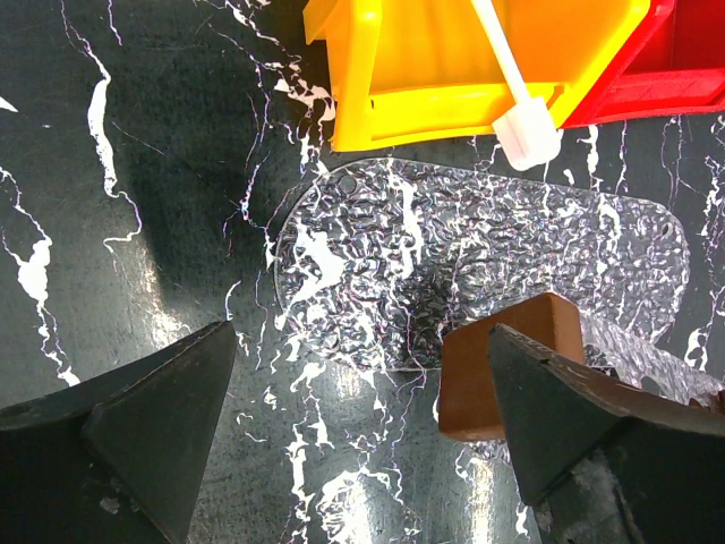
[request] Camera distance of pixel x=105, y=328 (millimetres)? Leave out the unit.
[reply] 205
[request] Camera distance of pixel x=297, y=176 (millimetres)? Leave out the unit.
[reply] 218
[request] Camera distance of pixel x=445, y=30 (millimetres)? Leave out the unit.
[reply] 223
